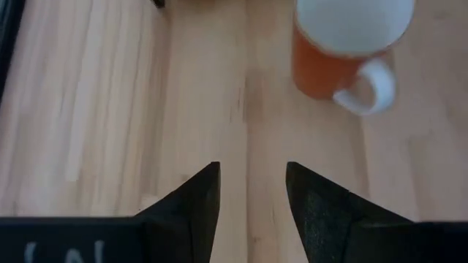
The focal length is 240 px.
In the wrist cam view, is the mug located at (346,31) up or down from where the gripper points, and by how much (centimetres)?
Up by 6.8 cm

How much approach distance remains between the fingertips and the handle located at (376,71) (centimetres)?
10.6 cm

How far forward of the tool tip is the mug located at (346,31), along the tool axis (centimetres)?
10.5 cm

Sideways distance, fingertips to the mug located at (346,31) (centimetres)?
Right by 7.7 cm

What direction, left or right, puts the gripper in line with the handle located at (376,71)?
Right

Find the gripper-frame vertical offset from the pointing axis to the handle located at (376,71). (Unit: centimetres)
Up by 3.7 cm

